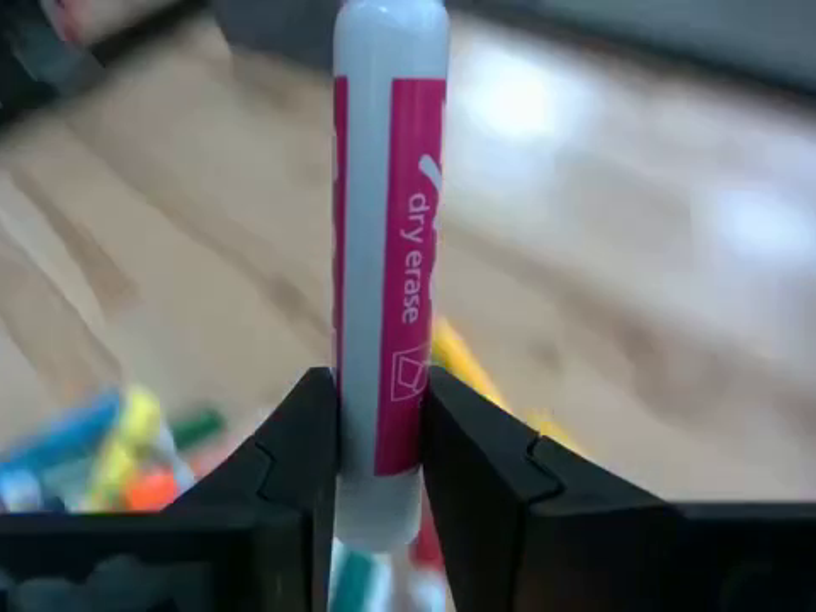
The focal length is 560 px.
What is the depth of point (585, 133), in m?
0.414
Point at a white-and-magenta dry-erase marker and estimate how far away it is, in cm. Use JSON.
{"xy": [391, 45], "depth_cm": 7.6}
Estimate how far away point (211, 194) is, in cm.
44.2
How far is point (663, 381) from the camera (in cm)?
28.9
